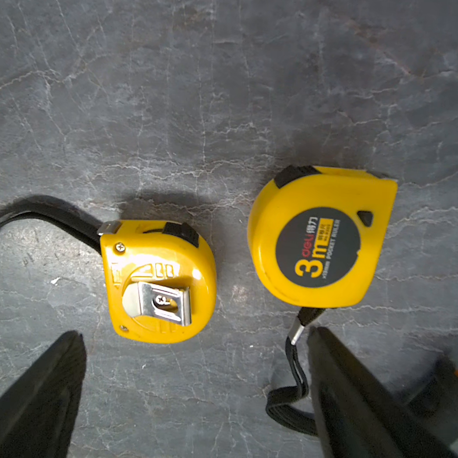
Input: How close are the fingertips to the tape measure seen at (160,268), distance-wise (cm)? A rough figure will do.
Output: It's 5 cm.
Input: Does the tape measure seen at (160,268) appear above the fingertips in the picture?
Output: Yes.
